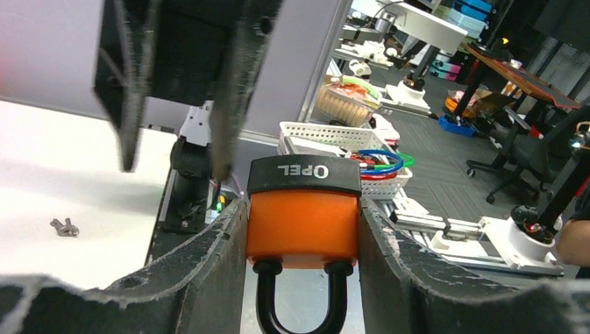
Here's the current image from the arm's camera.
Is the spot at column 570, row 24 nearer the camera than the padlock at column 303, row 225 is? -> no
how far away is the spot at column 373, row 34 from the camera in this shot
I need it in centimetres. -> 114.6
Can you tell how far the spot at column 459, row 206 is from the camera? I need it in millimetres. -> 2707
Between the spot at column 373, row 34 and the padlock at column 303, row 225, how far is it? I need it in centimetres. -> 112.2
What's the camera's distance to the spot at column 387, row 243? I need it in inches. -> 3.8
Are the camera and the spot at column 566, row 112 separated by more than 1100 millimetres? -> yes
